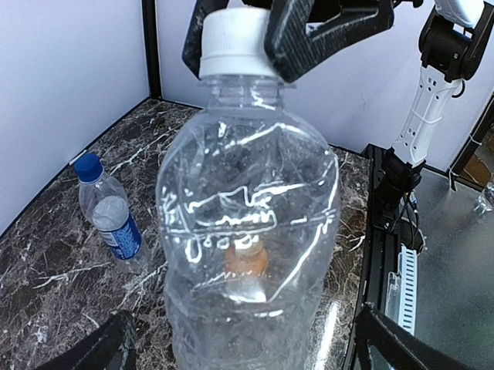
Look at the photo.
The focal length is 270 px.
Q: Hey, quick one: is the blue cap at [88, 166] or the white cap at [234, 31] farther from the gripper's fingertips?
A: the blue cap
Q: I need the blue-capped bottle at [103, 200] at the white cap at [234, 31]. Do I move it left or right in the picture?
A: right
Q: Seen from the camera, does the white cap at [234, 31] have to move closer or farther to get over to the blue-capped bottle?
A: farther
